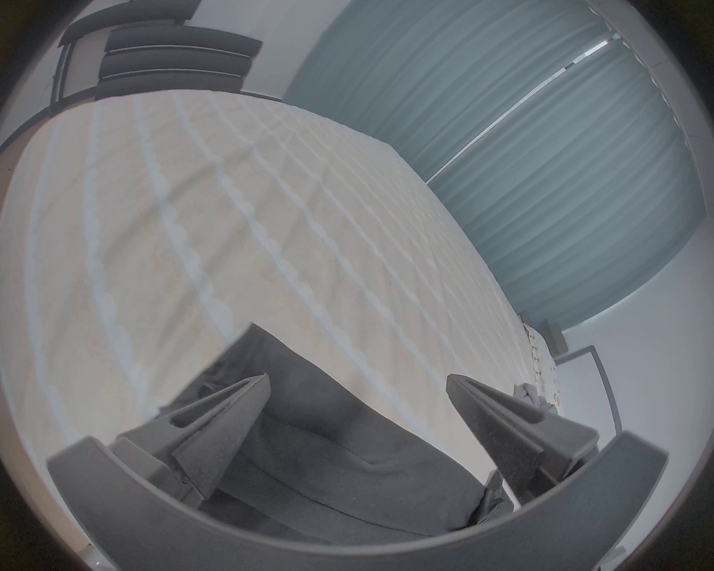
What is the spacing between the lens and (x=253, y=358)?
12.0 cm

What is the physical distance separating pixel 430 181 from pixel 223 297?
4.748 ft

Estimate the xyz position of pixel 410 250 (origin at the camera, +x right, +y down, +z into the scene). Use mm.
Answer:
(111, -72, 382)

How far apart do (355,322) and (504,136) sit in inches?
57.74

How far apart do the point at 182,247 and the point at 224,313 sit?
7.1 cm

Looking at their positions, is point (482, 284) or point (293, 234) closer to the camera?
point (293, 234)

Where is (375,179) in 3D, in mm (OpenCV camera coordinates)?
(51, -284, 476)

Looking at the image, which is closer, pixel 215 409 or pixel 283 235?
pixel 215 409

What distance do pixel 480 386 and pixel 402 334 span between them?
0.178 metres

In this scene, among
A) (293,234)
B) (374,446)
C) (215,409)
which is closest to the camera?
(215,409)

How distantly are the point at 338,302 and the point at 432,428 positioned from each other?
0.199m

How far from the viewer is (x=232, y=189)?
0.610ft

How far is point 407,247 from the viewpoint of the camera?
0.376 meters

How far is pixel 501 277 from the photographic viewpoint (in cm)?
123.6

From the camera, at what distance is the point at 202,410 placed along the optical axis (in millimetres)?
49

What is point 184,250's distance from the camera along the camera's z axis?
0.129 metres

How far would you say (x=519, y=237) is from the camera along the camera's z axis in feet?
3.443

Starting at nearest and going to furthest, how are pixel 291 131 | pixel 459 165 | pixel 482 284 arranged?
pixel 291 131 < pixel 482 284 < pixel 459 165

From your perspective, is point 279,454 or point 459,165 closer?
point 279,454

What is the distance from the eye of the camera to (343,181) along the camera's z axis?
354 millimetres

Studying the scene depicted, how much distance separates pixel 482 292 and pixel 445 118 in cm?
119.1

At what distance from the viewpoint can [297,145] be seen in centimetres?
33.0

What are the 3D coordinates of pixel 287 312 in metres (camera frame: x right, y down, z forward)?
(-0.062, 0.024, 0.167)
